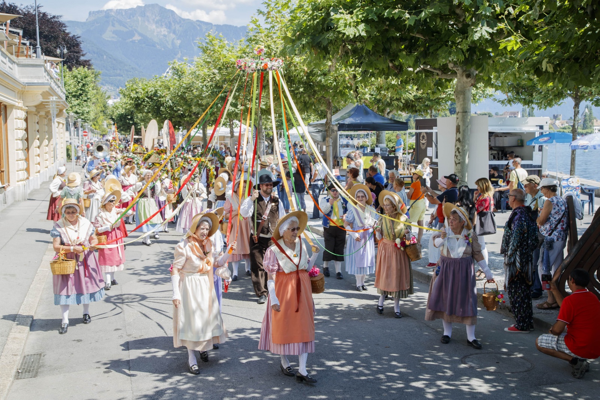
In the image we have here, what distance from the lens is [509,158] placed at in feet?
65.3

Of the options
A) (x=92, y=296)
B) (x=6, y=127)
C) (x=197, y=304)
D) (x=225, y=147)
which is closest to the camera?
(x=197, y=304)

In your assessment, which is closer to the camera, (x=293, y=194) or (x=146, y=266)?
(x=146, y=266)

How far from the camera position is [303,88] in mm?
18219

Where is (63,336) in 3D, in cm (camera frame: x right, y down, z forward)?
(-303, 174, 689)

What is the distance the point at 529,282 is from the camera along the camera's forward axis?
22.1 feet

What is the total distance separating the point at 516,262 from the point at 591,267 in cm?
87

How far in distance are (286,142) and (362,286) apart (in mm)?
3113

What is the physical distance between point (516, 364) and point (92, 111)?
6638cm

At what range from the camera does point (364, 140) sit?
122 feet

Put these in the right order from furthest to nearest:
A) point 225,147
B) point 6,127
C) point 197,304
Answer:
point 225,147
point 6,127
point 197,304

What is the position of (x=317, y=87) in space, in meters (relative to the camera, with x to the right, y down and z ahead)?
(0.57, -3.76, 18.08)

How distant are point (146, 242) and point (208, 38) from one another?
49.3 feet

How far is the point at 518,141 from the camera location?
20812mm

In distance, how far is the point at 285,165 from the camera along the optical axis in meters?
16.8

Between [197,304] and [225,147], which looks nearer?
[197,304]

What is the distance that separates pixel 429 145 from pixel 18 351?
1827 cm

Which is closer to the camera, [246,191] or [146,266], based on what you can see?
[246,191]

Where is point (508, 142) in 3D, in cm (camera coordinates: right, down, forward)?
(805, -223, 2080)

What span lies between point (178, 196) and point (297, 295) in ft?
30.7

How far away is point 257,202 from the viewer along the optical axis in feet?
26.9

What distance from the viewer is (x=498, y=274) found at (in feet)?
30.8

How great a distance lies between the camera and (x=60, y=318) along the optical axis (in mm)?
7668
